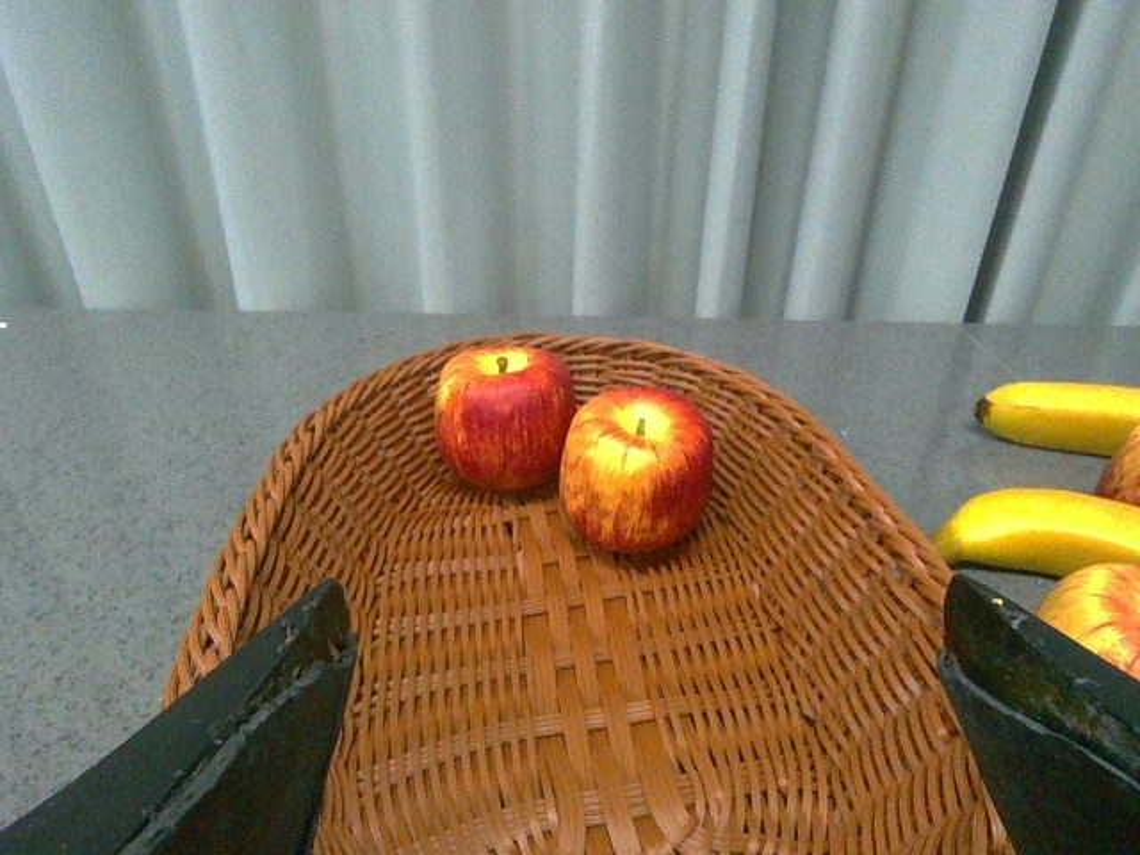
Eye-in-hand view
Q1. Is it correct to say that the apple near (635, 481) sits farther from the camera than the banana near (1066, 417)?
A1. no

Q2. If someone denied that the apple near (635, 481) is nearer the camera than the banana near (1066, 417), would they be right or wrong?
A2. wrong

Q3. Counting the apple near (635, 481) and the banana near (1066, 417), how many lie further right in the image than the banana near (1066, 417): none or one?
A3. none

Q4. Seen from behind a backlit sign showing this photo, does the apple near (635, 481) appear to the right or left of the banana near (1066, 417)?
A4. right

